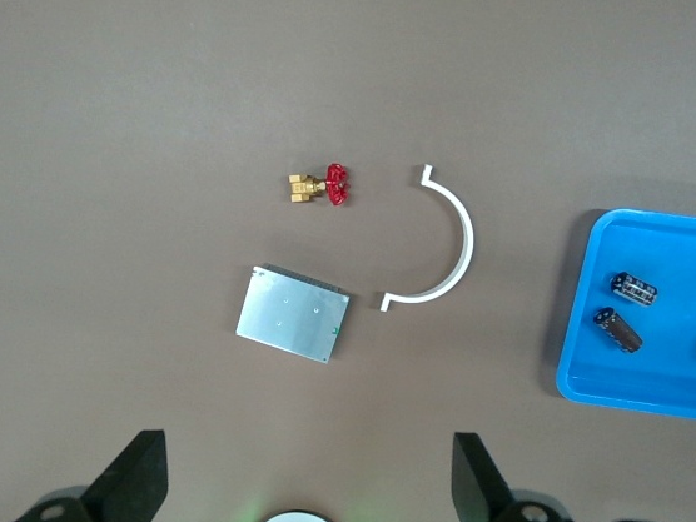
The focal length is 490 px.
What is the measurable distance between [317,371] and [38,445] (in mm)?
456

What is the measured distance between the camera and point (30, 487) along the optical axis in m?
0.742

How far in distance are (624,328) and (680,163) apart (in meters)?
0.221

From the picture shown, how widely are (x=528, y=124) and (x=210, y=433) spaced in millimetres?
619

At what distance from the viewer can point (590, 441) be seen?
694 mm

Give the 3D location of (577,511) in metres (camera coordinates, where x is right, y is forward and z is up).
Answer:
(0.343, 0.714, -0.374)

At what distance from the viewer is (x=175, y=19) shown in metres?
0.614

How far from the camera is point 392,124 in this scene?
0.627m

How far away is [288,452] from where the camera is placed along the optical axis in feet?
2.343

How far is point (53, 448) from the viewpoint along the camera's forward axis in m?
0.729

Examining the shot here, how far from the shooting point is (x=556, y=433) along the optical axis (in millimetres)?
693

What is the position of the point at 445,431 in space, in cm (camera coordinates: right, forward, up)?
(14.1, 69.9, -24.8)

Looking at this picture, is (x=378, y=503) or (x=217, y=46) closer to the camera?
(x=217, y=46)

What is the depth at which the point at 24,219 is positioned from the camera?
667 millimetres

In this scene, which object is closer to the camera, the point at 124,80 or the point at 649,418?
the point at 124,80

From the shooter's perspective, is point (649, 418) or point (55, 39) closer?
point (55, 39)

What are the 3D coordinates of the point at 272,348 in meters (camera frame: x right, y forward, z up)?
(-0.108, 0.687, -0.125)

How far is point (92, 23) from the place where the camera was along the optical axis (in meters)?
0.619

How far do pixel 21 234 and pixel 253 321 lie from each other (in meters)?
0.355

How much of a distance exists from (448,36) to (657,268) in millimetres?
406

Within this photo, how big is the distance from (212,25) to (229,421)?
54.3cm
